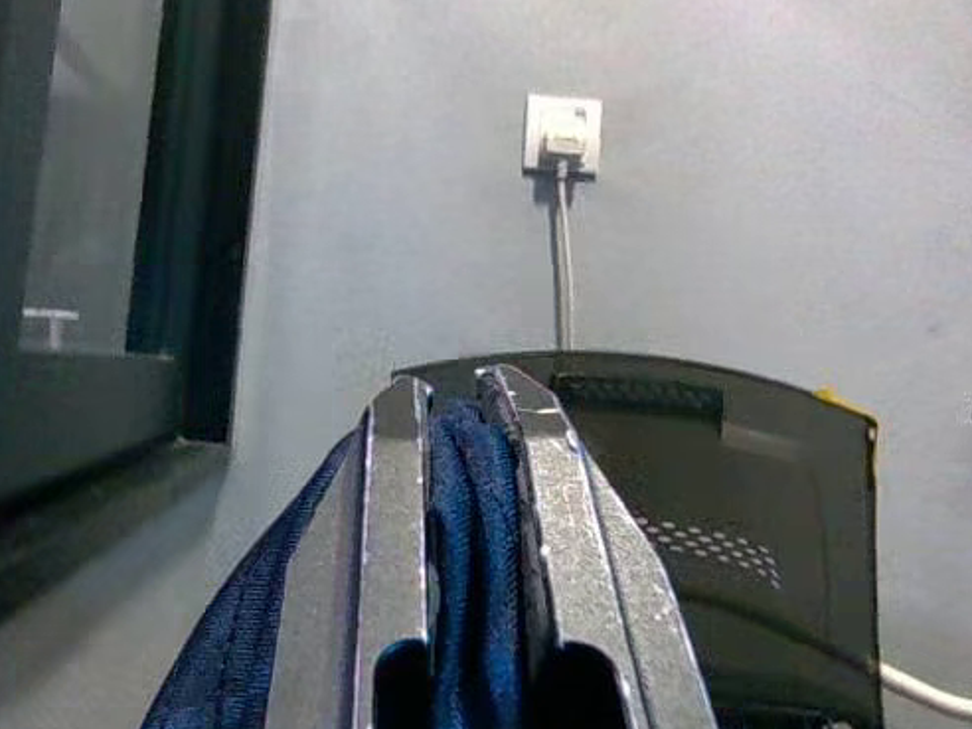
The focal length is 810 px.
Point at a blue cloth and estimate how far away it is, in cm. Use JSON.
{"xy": [469, 573], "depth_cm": 7.8}
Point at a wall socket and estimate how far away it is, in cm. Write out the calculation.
Position in the image: (564, 133)
Edge pixels: (524, 133), (601, 139)
Span in pixels = sqrt((601 - 524)**2 + (139 - 133)**2) = 77 px
Real span ~ 8.7 cm
Distance = focal length * real span / span in pixels = 810 * 8.7 / 77 = 91.5 cm
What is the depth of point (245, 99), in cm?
83.0
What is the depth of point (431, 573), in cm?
7.5
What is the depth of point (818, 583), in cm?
65.6
